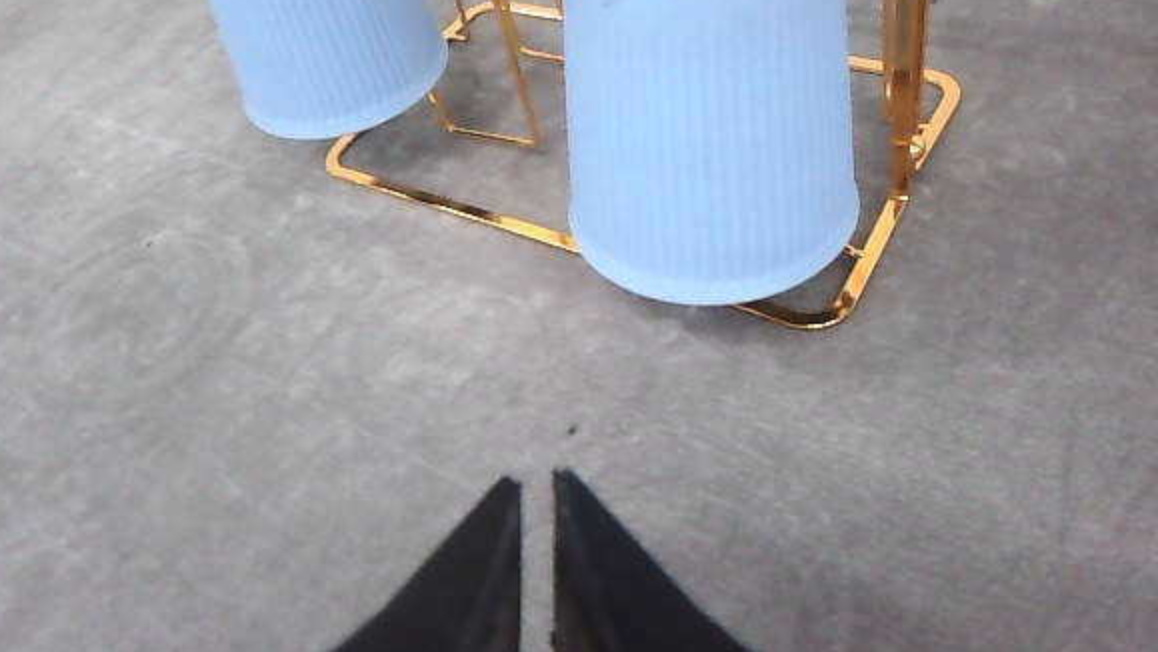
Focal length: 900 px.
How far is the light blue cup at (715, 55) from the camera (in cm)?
21.5
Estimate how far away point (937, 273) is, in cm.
28.1
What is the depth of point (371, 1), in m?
0.310
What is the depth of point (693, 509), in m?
0.249
